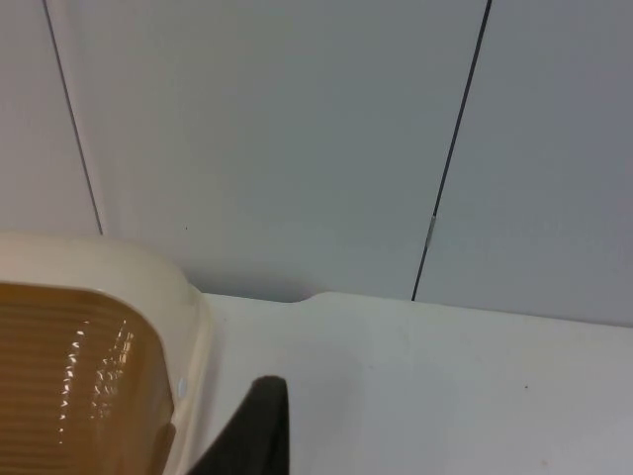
### What depth would a depth sensor at the camera report for the box at 183,328?
0.496 m.

### How much larger is the depth of pixel 162,181 than that of pixel 19,429?
0.275 m.

### Would you say the grey partition wall at 298,148 lies more than 0.3 m from where the camera is? True or false?
True.

### Compare the depth of pixel 573,62 and pixel 412,369. Which is farther?
Pixel 412,369.

